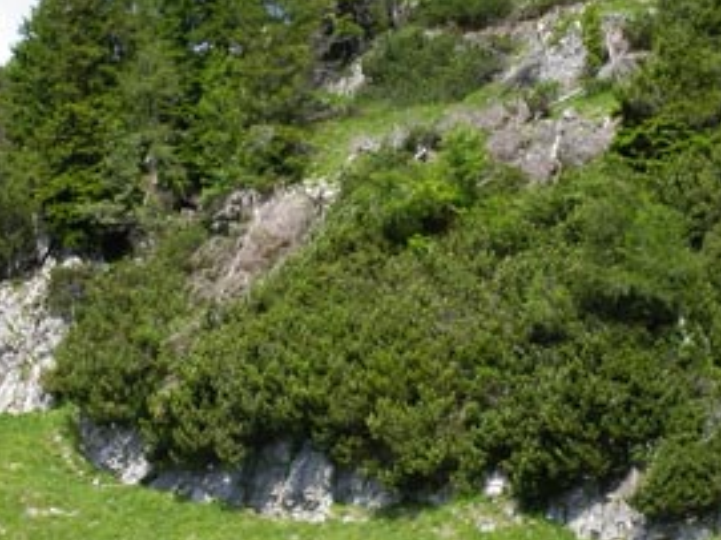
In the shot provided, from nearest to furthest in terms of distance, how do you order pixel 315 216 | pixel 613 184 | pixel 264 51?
pixel 613 184 < pixel 315 216 < pixel 264 51

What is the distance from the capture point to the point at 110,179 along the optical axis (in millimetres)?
40437

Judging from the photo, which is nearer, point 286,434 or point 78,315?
point 286,434

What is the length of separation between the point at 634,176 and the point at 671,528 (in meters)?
11.0

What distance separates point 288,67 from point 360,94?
7941mm

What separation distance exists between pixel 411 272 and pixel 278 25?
23.0 meters

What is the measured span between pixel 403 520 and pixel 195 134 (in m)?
22.9

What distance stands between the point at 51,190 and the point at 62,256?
2.50 metres

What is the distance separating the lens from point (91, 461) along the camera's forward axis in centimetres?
3199

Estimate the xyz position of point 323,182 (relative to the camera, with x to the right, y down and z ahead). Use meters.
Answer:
(-1.31, -2.92, 38.11)

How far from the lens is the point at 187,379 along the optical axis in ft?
96.5

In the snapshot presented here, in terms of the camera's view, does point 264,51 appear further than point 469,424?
Yes

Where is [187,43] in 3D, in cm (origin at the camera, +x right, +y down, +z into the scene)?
(-808, -1044, 5255)

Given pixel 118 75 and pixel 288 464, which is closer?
pixel 288 464

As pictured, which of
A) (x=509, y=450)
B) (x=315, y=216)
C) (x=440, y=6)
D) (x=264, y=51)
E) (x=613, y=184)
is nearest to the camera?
(x=509, y=450)

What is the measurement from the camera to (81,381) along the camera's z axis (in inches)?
1282

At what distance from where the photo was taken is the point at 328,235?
1313 inches

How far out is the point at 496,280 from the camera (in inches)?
1095

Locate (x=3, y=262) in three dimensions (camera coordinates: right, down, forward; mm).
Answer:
(-13362, -339, 41091)

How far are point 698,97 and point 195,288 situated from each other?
15730 millimetres

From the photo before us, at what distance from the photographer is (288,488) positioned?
88.9 feet

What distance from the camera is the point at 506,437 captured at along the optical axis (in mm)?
23461

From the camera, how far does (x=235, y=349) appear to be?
96.5 feet
